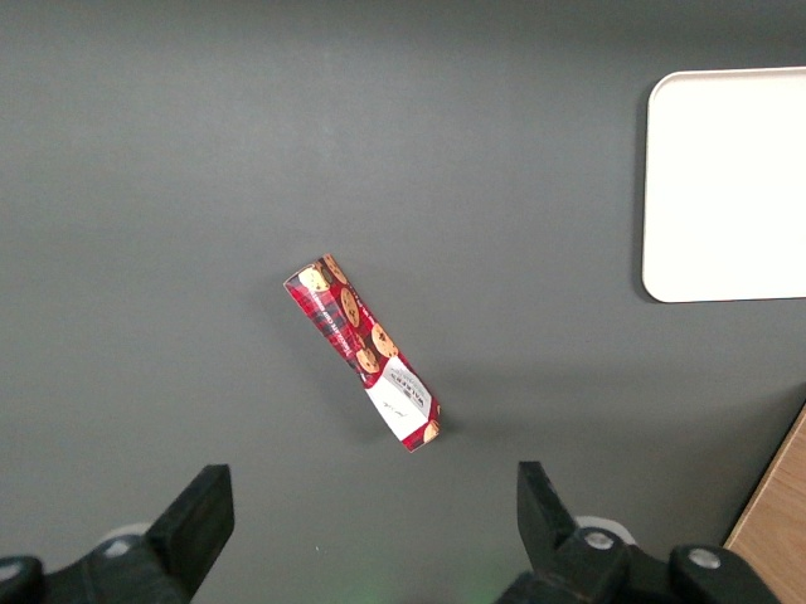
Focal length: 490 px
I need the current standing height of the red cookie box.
0.086 m

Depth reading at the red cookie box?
0.514 m

